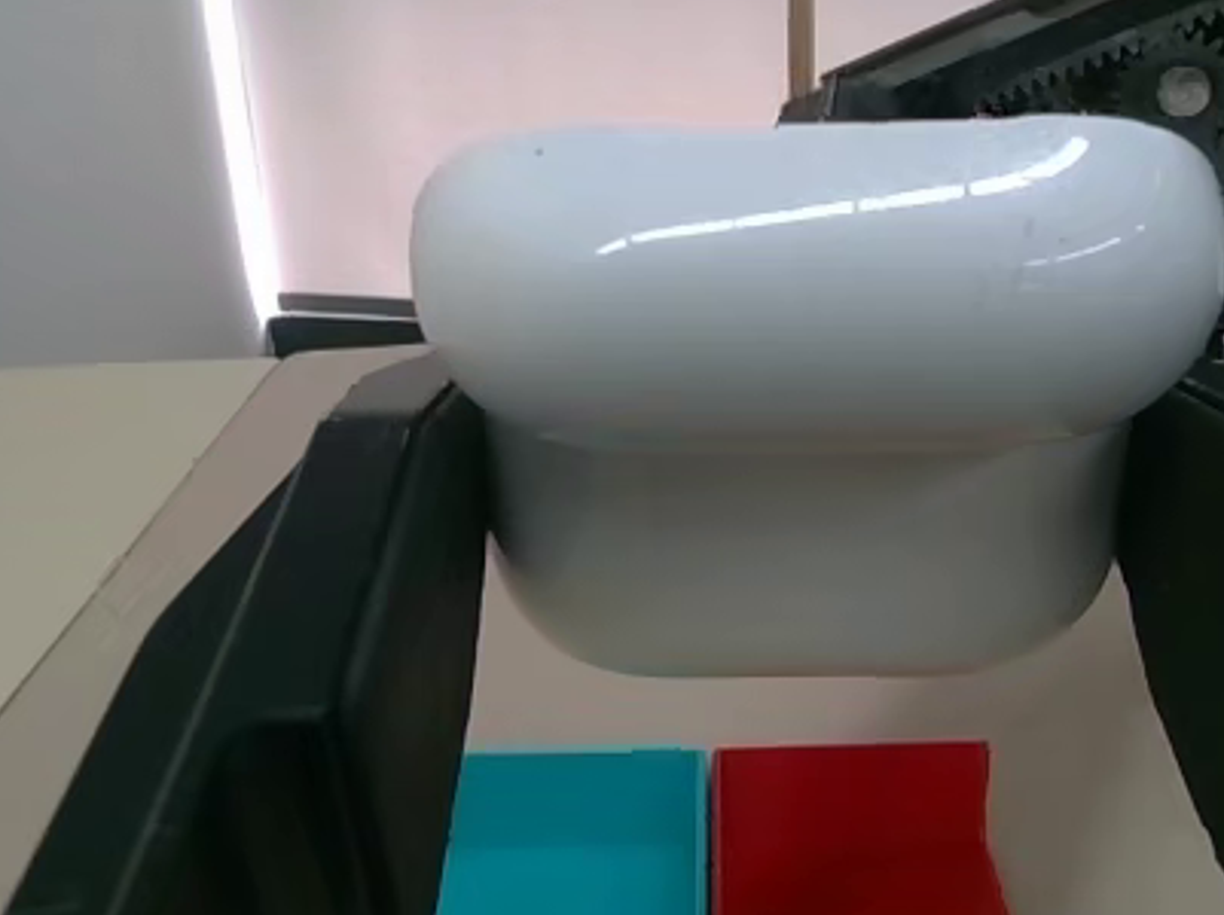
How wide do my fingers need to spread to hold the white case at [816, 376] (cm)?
4.5
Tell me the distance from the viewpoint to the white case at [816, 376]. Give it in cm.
7.6
